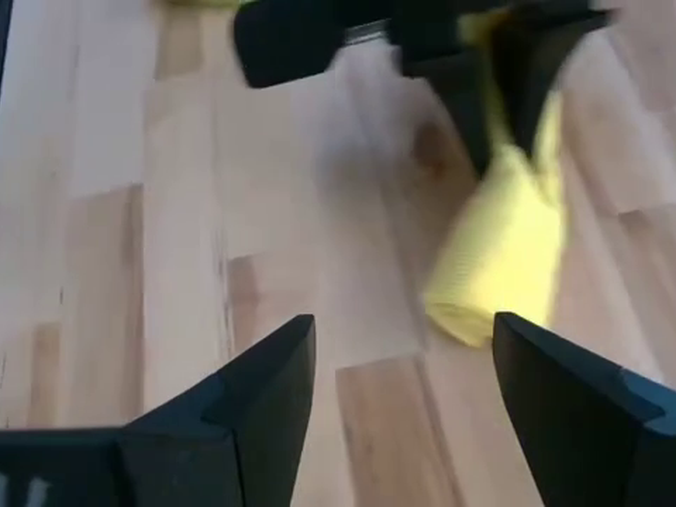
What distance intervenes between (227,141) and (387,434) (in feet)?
0.562

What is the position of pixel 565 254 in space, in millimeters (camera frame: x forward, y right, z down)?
(201, 103, 0)

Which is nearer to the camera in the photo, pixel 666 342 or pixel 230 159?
pixel 666 342

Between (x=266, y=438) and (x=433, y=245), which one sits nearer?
(x=266, y=438)

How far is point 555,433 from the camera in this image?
0.249 ft

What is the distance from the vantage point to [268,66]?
0.587ft

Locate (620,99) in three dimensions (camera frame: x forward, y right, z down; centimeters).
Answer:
(22.2, 14.3, -7.8)

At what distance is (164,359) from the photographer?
0.216 metres

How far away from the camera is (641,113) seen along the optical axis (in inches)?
8.57

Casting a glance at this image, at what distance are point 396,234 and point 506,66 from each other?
8.8 centimetres

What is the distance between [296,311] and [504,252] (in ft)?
0.315

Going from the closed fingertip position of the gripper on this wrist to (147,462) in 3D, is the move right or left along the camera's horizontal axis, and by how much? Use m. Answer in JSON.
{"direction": "left", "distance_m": 0.032}

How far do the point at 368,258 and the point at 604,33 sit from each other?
17.8cm

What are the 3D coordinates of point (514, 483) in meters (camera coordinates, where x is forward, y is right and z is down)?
(0.173, 0.069, 0.090)

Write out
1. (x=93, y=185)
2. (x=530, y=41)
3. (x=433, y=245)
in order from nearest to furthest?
1. (x=530, y=41)
2. (x=433, y=245)
3. (x=93, y=185)

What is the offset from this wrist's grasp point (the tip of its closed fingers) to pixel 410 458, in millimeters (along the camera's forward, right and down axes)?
(75, 13, 64)

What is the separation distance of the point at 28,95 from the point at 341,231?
0.727 feet

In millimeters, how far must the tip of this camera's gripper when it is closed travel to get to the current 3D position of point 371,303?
100

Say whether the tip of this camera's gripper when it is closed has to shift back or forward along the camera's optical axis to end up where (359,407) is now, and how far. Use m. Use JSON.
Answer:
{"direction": "forward", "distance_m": 0.085}

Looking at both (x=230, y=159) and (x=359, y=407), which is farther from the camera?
(x=230, y=159)

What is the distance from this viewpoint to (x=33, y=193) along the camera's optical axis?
10.33 inches

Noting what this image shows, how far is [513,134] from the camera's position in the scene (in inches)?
7.77

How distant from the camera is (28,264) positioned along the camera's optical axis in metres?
0.246

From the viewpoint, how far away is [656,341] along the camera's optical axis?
18.2 cm

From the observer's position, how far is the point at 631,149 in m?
0.212

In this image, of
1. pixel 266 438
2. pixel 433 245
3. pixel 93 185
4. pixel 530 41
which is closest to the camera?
pixel 266 438

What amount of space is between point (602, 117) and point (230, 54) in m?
0.210
